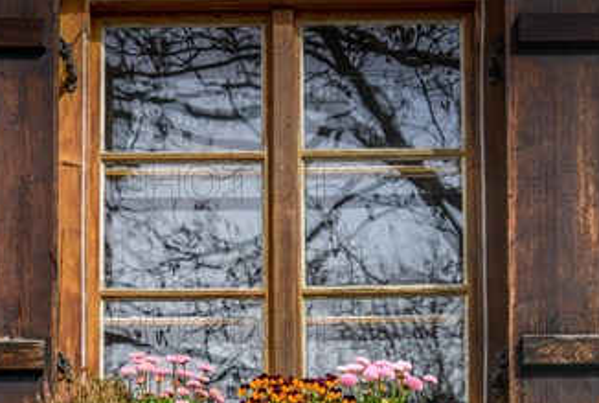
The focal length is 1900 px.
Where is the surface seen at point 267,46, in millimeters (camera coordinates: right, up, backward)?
(-91, 437, -5376)

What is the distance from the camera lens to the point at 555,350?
4997 mm

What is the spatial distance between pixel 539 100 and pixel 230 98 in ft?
2.89

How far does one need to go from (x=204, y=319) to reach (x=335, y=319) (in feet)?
1.19

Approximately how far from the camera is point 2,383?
16.4 feet

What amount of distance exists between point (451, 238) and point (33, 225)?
3.80 ft

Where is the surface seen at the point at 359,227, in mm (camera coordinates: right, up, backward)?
(167, -72, -5313)

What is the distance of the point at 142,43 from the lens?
541 cm

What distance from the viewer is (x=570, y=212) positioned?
16.7ft

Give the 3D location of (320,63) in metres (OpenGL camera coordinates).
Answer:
(0.06, 0.39, -5.39)

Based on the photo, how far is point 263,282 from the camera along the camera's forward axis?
5274mm

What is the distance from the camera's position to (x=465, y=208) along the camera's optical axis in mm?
5304

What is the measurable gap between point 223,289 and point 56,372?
53 cm

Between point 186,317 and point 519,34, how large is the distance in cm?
120

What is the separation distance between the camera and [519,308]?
16.6ft

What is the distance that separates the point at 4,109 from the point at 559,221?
153 cm

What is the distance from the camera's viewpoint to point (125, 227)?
209 inches

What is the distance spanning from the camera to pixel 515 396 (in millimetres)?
5010
